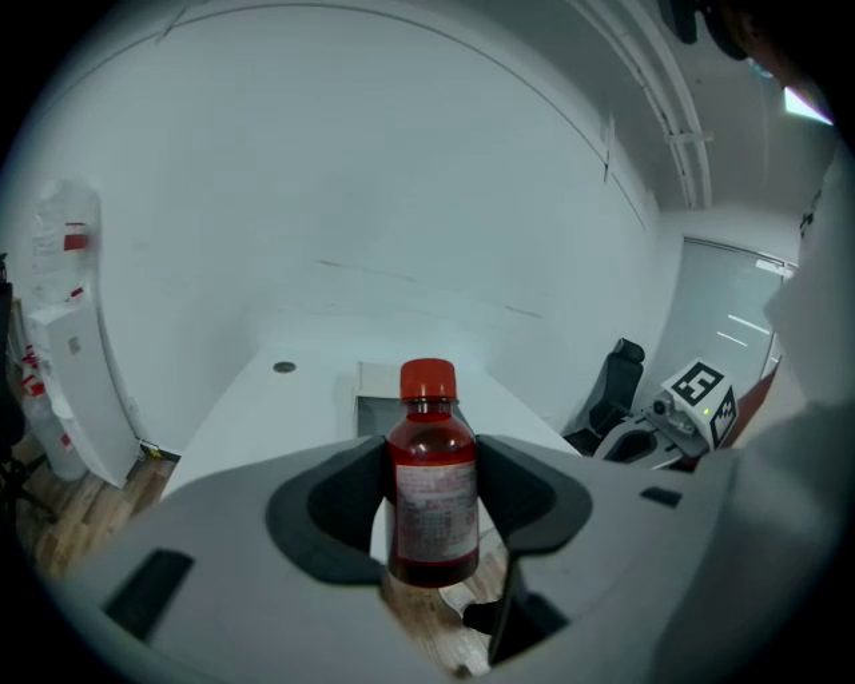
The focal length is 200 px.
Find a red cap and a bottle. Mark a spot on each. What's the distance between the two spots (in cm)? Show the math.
Red cap: pixel (425, 378), depth ≈ 9.5 cm
Bottle: pixel (432, 448), depth ≈ 7.8 cm
Difference across the image ≈ 2.7 cm
Depth difference = 9.5 − 7.8 = 1.7 cm
Total distance = √(difference across the image² + depth difference²) = √(2.7² + 1.7²) = 3.2 cm
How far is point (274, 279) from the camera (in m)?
0.49
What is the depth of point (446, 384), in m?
0.10
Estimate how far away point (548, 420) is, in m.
1.35
